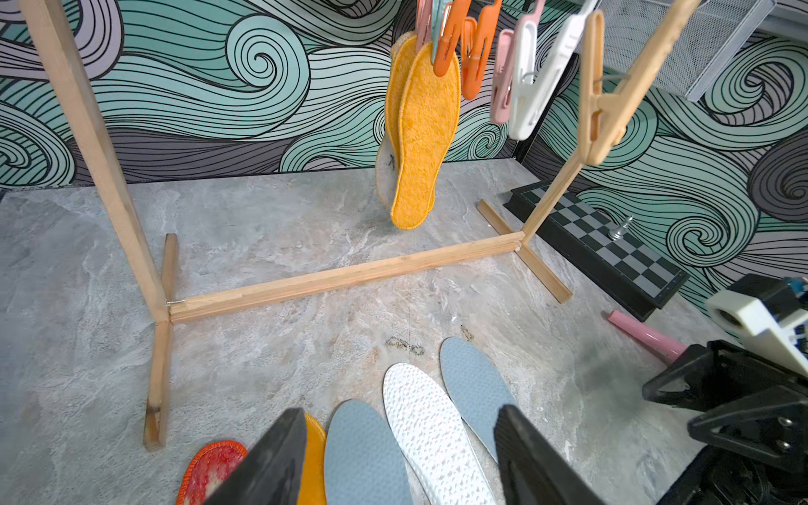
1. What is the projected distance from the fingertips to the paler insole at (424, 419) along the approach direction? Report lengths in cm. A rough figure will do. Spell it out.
sixteen centimetres
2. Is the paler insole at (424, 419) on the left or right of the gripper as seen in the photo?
right
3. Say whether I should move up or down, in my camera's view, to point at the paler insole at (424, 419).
down
